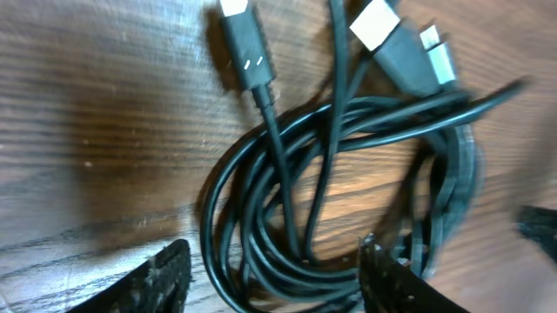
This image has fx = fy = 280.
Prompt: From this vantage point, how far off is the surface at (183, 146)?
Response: The camera is separated from the surface at (183, 146) by 10.1 centimetres.

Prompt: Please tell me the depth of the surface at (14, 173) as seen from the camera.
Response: The surface at (14, 173) is at a depth of 8.2 centimetres.

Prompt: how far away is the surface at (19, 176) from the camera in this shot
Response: The surface at (19, 176) lies at roughly 8.3 centimetres from the camera.

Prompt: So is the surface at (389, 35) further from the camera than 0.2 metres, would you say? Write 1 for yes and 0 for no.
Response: 0

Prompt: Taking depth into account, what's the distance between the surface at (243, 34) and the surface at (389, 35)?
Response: Measured in 3D, the distance from the surface at (243, 34) to the surface at (389, 35) is 6.1 centimetres.

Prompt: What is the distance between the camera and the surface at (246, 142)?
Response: The distance from the camera to the surface at (246, 142) is 10.9 centimetres.

